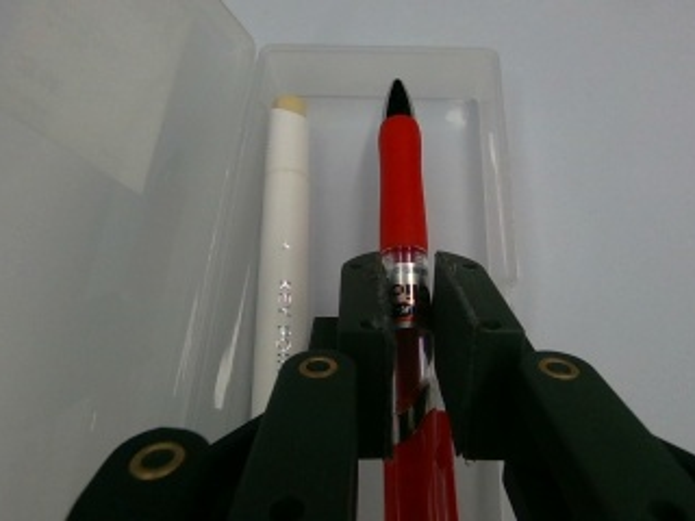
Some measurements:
Which is at a greater distance from the camera, the white pen at (287, 229) or the red pen at (402, 185)? Format: JSON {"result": "white pen"}
Find the distance between the case at (489, 163) and the camera. Answer in metres. Format: JSON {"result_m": 0.145}
quick q: the surface at (246, 176) farther from cam than the surface at (602, 344)? Format: JSON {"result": true}
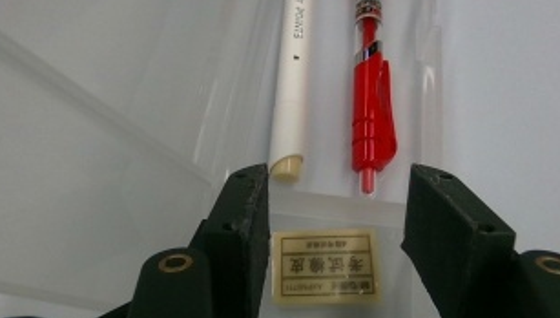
Which is at a greater distance from the camera, the surface at (540, 134) or the surface at (526, 311)? Format: JSON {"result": "surface at (540, 134)"}
Find the distance between the white pen at (294, 61) and the camera. Answer in metres. Format: JSON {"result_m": 0.157}
quick q: the small cream label at (325, 267) farther from cam than the surface at (467, 110)? Format: JSON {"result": false}
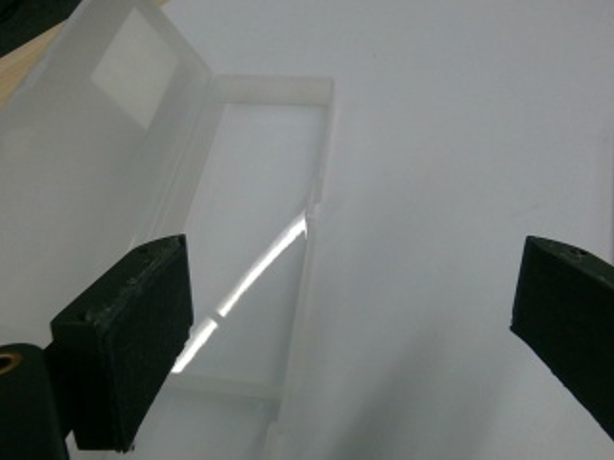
Which is at a greater distance from the camera, the surface at (254, 87) or the tray at (258, 230)? Format: JSON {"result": "surface at (254, 87)"}
Find the distance between the surface at (169, 439) and the camera. Answer in metres. Format: JSON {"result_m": 0.164}
quick q: the surface at (352, 158) farther from cam than the surface at (611, 273)? Format: JSON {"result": true}
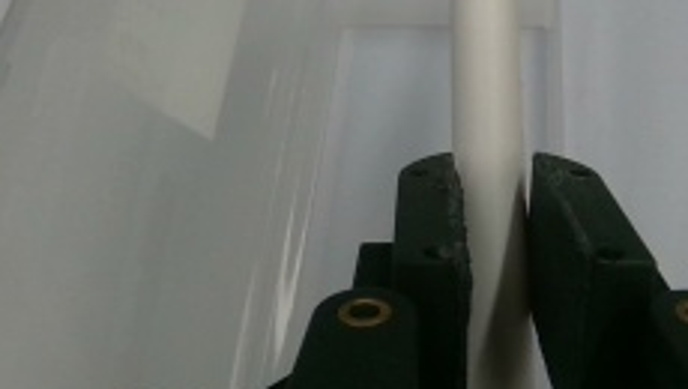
Which is at a greater distance from the camera, the slim white cylindrical pen at (489, 88) or the surface at (387, 366)? Format: JSON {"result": "slim white cylindrical pen at (489, 88)"}
Find the distance between the surface at (617, 58) and the camera. Answer in metres. Format: JSON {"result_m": 0.186}
quick q: the surface at (40, 327) farther from cam than the surface at (270, 267)? Format: JSON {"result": false}
